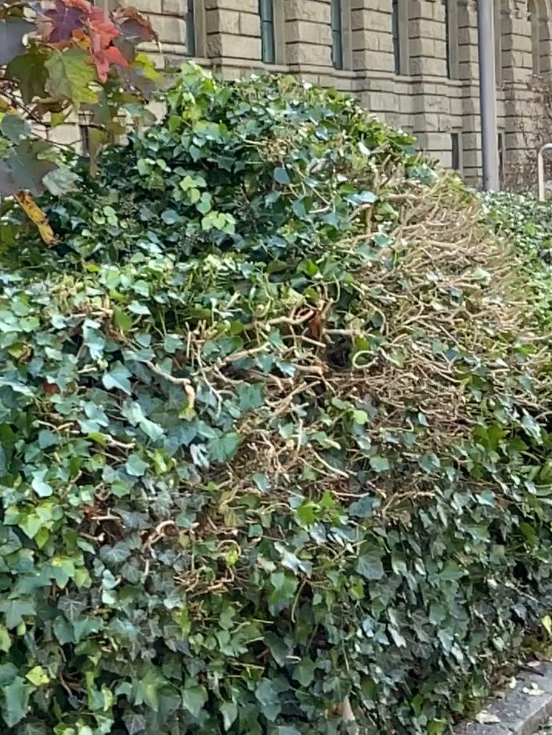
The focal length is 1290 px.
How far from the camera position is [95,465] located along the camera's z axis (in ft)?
8.67

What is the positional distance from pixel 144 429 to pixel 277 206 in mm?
1198

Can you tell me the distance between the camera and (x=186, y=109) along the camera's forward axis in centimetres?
399

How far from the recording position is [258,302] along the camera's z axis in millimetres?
3169

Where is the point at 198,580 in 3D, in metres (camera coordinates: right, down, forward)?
(-0.17, 0.46, 2.87)

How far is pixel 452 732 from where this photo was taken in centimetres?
392

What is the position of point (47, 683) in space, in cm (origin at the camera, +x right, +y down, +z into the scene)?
(-43, 59, 250)

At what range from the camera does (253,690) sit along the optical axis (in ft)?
10.0

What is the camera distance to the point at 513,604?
4283 millimetres

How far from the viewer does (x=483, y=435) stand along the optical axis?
4050 mm

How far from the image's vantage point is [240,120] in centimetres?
397

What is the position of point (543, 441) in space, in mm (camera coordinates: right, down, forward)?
(944, 255, 4700)

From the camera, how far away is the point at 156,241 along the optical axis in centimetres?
340
